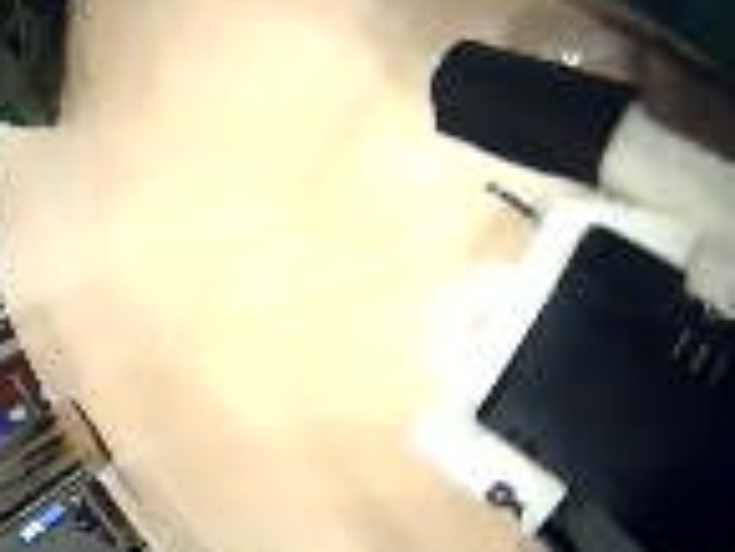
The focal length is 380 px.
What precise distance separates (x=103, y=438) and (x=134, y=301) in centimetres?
31.0

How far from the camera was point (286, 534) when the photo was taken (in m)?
0.167

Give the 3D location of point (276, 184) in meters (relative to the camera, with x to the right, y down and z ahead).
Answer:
(-0.023, -0.023, 0.096)

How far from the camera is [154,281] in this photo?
5.88 inches

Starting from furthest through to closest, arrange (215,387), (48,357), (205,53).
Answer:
(48,357), (215,387), (205,53)

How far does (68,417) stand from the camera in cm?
35.7

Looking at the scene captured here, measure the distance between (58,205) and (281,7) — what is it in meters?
0.208

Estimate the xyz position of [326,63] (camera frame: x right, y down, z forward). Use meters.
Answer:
(-0.009, -0.046, 0.078)

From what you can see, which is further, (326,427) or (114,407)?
(114,407)

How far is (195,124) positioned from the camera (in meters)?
0.106

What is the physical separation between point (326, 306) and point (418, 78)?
5.8 centimetres

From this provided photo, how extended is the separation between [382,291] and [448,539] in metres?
0.084

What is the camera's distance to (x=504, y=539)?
9.0 cm

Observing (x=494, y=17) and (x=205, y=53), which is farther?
(x=205, y=53)

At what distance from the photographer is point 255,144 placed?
96 millimetres

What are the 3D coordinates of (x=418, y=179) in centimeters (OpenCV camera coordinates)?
(1.0, -1.9, 7.5)

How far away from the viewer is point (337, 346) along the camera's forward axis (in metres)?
0.102

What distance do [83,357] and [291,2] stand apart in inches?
12.65

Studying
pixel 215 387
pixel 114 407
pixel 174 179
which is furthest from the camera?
pixel 114 407

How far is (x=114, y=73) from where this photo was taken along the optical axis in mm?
124

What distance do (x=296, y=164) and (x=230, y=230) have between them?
0.034 metres

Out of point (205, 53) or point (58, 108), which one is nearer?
point (205, 53)

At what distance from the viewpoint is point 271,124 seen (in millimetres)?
91
